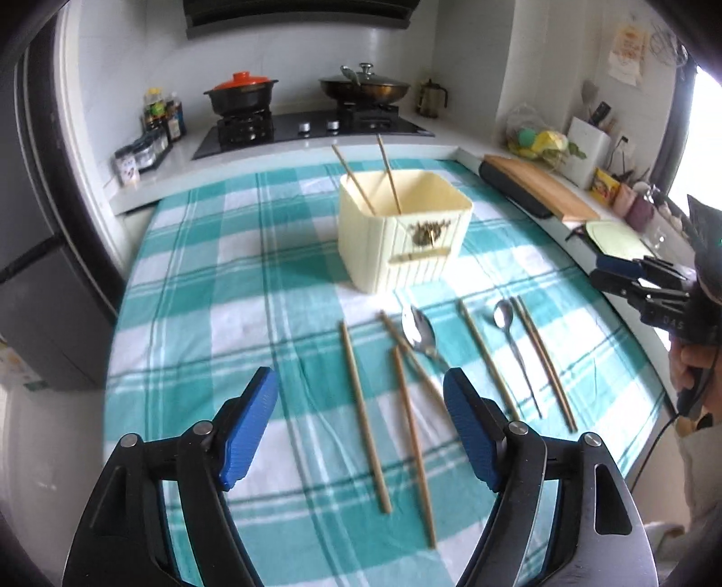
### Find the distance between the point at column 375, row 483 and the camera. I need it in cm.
22.7 centimetres

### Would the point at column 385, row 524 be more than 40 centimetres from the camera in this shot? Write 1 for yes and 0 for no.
0

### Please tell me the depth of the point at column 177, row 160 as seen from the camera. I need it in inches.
24.2 inches

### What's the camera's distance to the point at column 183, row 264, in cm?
41.0 centimetres

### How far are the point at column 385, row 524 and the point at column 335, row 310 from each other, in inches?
10.5 inches

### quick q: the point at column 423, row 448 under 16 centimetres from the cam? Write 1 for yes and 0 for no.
0

